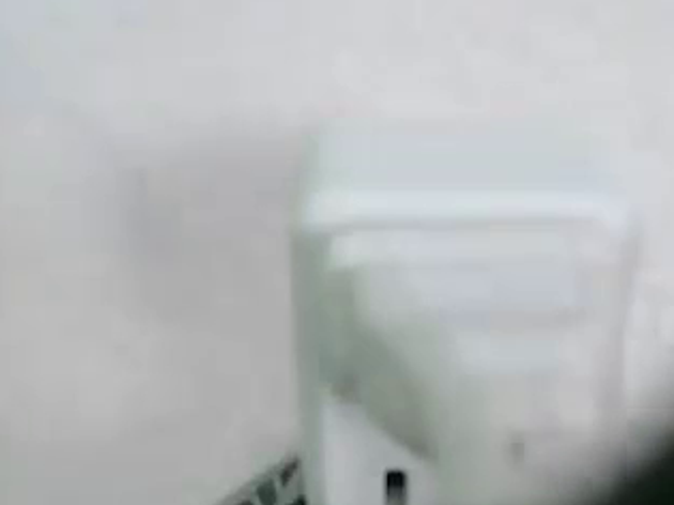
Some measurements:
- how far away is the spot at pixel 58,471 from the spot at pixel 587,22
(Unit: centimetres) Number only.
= 10.3
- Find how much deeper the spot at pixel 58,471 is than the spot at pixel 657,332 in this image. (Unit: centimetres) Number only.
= 2.2
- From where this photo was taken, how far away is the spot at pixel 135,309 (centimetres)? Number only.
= 14.6
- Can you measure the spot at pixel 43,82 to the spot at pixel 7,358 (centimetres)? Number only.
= 4.2
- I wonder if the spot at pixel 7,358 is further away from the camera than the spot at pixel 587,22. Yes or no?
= yes
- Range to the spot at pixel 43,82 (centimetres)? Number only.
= 14.1
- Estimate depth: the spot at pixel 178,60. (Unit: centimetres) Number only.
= 13.7
